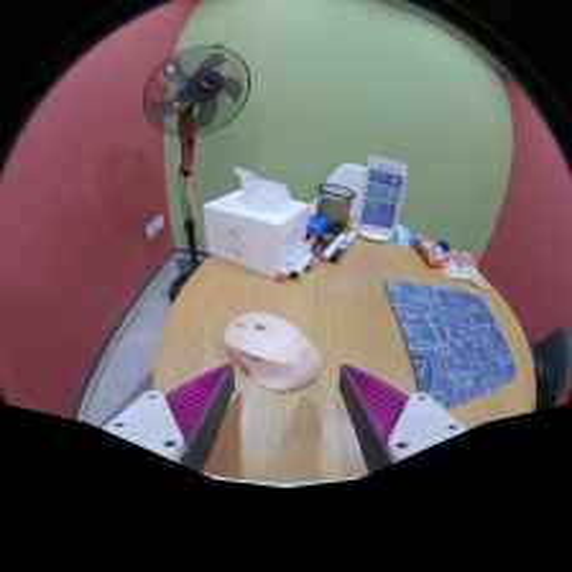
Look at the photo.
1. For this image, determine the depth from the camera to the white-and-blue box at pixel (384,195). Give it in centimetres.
Close to 44.3 cm.
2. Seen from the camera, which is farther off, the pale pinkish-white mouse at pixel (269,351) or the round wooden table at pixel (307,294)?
The round wooden table sits farther back.
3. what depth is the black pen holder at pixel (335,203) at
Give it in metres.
Depth: 0.449 m.
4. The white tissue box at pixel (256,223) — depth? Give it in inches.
It's about 12.1 in away.
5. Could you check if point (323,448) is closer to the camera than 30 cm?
Yes.
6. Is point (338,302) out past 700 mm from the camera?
No.
